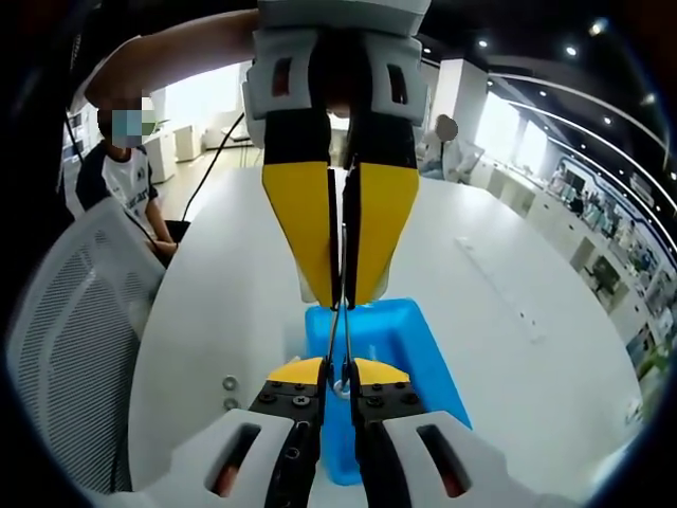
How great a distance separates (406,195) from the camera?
6.8cm

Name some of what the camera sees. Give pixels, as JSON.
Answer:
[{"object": "thin metal tweezers", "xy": [341, 313]}]

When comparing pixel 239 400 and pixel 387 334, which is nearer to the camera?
pixel 239 400

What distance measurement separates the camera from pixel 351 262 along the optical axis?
7.2cm

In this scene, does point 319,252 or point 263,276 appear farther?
point 263,276

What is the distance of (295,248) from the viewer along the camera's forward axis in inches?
2.59

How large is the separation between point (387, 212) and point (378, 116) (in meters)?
0.036

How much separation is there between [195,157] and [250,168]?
3635 millimetres

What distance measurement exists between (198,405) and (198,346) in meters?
0.072

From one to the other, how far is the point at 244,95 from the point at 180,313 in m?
0.274

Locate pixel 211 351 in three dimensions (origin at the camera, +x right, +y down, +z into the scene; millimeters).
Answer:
(-145, 104, 202)

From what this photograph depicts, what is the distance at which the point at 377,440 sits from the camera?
4.8 cm

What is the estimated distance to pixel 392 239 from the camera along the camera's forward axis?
69 mm

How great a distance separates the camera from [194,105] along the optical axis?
2702 millimetres

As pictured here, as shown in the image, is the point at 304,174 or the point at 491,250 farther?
the point at 491,250

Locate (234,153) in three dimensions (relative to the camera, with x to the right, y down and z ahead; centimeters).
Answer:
(-189.6, -184.3, 331.4)

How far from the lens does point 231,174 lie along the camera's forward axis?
0.621 meters

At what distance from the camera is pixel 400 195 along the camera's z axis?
2.65 inches
